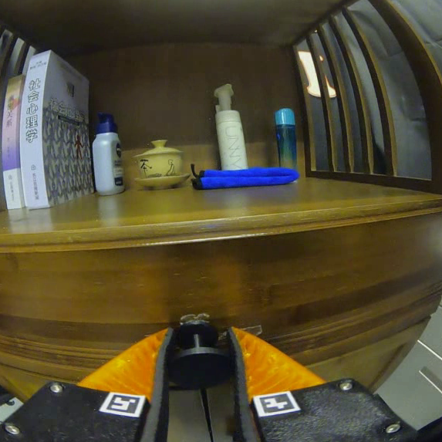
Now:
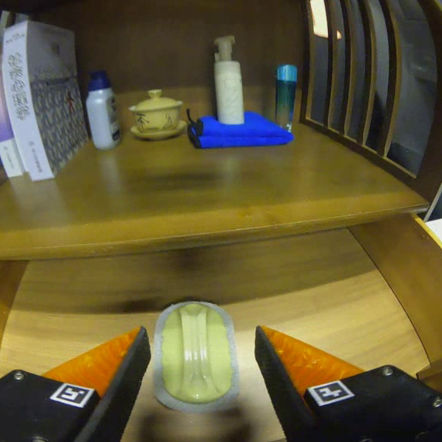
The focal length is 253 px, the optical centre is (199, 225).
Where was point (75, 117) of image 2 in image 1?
[81, 163]
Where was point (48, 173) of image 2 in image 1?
[44, 202]
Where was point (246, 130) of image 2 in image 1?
[249, 171]
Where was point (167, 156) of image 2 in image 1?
[168, 199]
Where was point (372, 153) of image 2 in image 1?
[383, 177]
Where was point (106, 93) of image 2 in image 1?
[112, 137]
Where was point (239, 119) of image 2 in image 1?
[243, 167]
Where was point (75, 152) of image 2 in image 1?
[76, 195]
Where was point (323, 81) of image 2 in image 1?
[321, 128]
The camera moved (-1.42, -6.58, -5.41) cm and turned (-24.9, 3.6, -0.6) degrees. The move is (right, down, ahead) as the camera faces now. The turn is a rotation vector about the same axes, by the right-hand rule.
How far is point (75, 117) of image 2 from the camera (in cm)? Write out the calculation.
Match in image 1: (81, 163)
Lens distortion: too large to triangulate
Estimated depth ≈ 32.9 cm
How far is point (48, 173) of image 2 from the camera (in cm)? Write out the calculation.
Match in image 1: (44, 202)
Lens distortion: too large to triangulate
Estimated depth ≈ 26.6 cm
